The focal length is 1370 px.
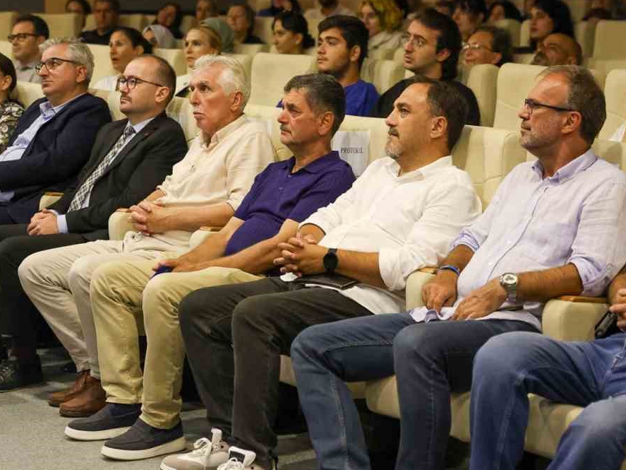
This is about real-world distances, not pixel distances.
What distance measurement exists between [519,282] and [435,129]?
689mm

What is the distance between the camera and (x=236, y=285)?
3.82 metres

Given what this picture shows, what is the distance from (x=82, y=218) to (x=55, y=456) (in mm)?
1107

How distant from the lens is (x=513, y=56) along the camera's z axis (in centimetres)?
706

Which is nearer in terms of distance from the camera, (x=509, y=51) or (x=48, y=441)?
(x=48, y=441)

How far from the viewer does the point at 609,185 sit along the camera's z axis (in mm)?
3343

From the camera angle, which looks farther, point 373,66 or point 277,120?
point 373,66

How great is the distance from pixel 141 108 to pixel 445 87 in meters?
1.35

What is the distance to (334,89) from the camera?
4.08m

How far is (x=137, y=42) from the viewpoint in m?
6.63

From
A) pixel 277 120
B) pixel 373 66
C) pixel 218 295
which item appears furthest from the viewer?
pixel 373 66

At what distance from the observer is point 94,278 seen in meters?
4.13

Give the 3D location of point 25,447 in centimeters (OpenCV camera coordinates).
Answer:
(-84, 62, 398)

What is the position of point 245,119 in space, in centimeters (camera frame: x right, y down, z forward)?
(-22, -38, 452)

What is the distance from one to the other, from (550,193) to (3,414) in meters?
1.93

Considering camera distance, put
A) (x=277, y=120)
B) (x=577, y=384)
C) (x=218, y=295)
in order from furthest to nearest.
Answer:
(x=277, y=120) → (x=218, y=295) → (x=577, y=384)

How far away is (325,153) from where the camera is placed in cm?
416

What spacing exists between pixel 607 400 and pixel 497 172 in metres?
1.07

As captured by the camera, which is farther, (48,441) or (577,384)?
(48,441)

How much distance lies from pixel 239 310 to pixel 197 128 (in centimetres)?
145

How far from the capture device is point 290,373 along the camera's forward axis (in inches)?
147

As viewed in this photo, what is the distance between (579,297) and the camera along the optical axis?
10.8 feet

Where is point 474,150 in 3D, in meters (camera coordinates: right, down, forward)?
(0.46, -0.24, 3.93)
